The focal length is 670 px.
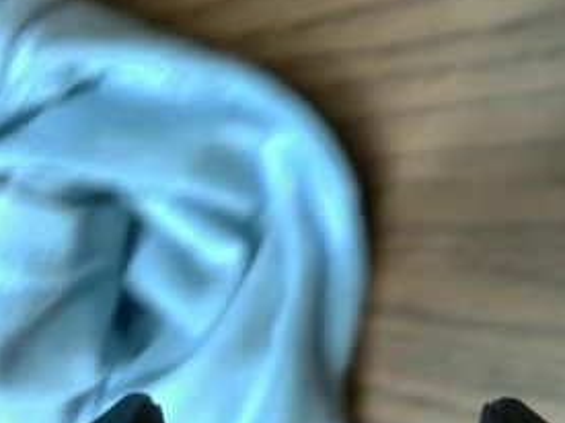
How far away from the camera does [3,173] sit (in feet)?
0.463

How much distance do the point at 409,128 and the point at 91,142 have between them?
6.6 cm

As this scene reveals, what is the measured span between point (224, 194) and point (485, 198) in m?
0.054

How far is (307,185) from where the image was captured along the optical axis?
14.2cm

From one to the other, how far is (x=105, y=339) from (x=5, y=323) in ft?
0.072

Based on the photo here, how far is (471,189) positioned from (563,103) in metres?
0.025

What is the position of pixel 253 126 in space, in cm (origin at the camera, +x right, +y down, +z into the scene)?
(-0.6, -1.8, 14.2)

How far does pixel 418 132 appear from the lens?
138mm

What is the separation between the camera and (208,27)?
15.6 centimetres

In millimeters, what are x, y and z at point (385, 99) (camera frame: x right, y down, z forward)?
(22, -24, 140)

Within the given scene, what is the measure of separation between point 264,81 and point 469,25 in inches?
1.69

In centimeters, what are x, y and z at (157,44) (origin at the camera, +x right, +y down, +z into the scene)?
(-2.6, -3.5, 14.0)

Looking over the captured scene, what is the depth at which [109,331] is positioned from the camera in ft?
0.509

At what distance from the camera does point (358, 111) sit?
0.143m

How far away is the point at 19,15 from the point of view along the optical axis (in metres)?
0.139

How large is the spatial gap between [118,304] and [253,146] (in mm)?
49

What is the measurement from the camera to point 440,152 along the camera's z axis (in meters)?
0.137

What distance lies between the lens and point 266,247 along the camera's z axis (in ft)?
0.482
